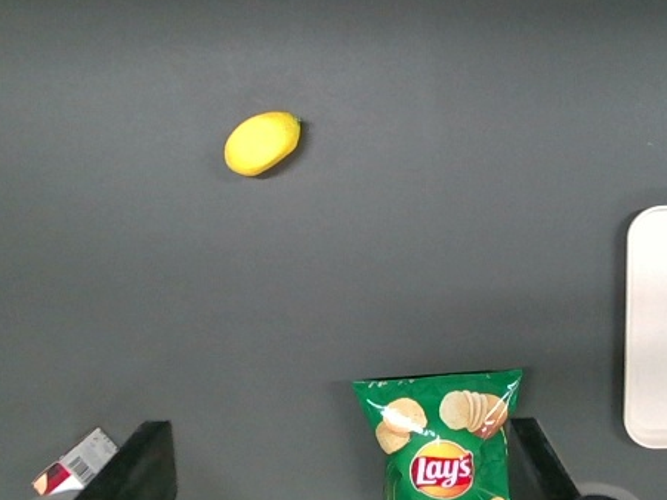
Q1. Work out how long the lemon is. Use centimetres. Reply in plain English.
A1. I'd put the lemon at 8 cm.

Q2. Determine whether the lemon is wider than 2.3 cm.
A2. Yes.

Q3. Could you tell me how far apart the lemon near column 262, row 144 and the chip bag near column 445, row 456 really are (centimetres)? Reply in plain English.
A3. Around 35 cm.

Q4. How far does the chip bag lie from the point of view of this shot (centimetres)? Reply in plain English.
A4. Around 55 cm.

